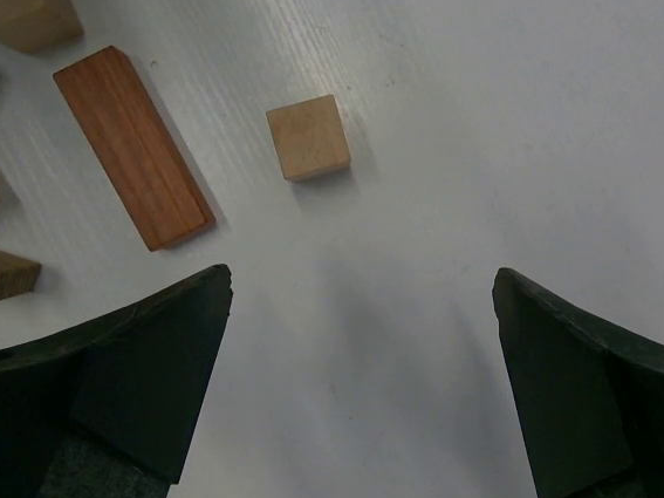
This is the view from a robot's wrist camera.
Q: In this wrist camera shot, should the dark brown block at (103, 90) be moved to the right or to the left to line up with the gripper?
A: Right.
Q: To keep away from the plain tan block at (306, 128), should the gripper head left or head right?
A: Right.
